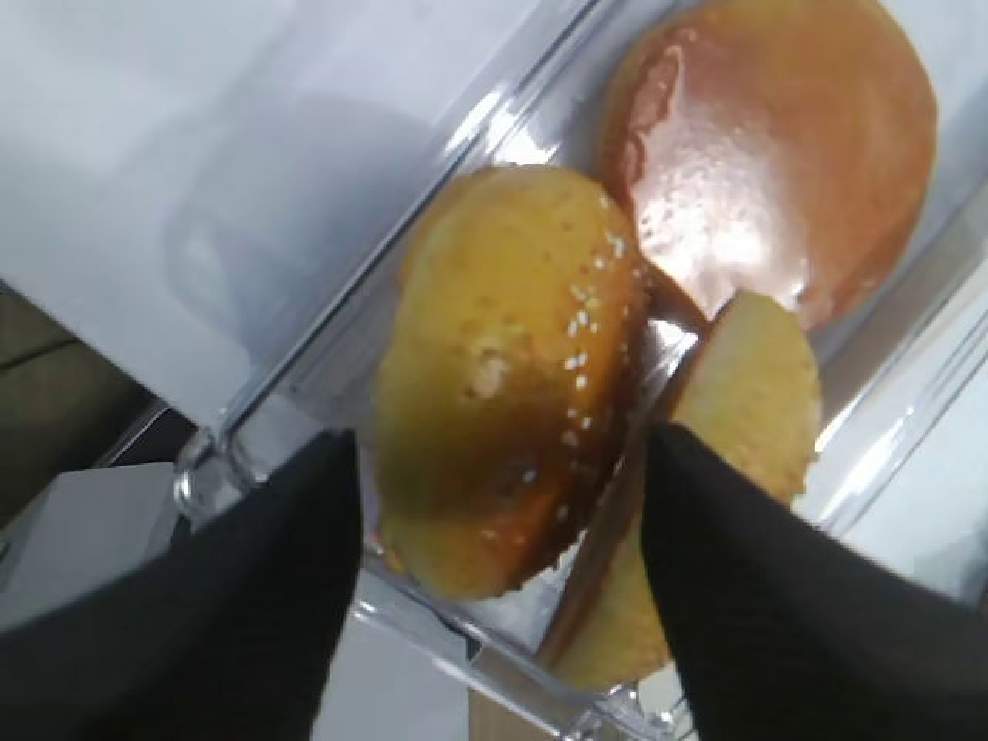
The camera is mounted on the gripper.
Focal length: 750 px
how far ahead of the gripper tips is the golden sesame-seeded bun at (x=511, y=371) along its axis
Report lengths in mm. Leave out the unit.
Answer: 6
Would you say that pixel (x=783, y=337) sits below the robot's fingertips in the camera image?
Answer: No.
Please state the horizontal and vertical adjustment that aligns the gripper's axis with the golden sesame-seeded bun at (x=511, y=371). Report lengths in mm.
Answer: right 2, up 22
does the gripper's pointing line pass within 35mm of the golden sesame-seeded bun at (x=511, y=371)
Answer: Yes.
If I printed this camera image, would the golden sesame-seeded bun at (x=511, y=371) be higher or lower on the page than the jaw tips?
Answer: Higher.
